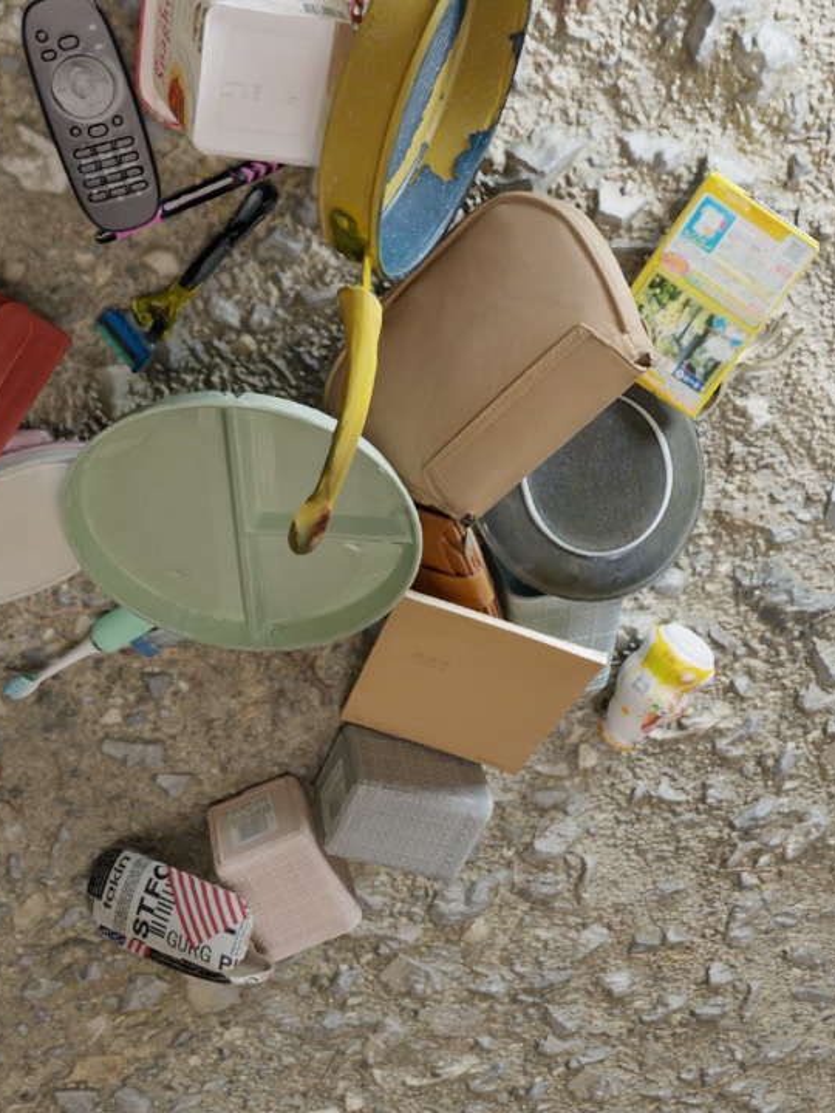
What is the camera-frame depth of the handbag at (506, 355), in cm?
89.3
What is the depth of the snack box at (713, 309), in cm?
94.3
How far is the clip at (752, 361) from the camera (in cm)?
99.9
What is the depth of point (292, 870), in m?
1.09
